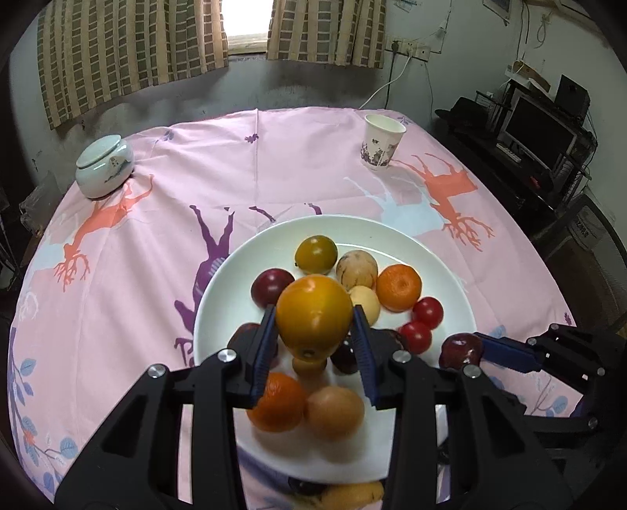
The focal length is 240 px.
Query: Is `depth(the yellow fruit near column 314, row 307) - depth(the paper cup near column 384, row 132)` positive or negative?
Result: negative
Query: To bring the camera into contact with one of the yellow fruit near column 314, row 307 or the paper cup near column 384, row 132, which needs more travel?
Result: the paper cup
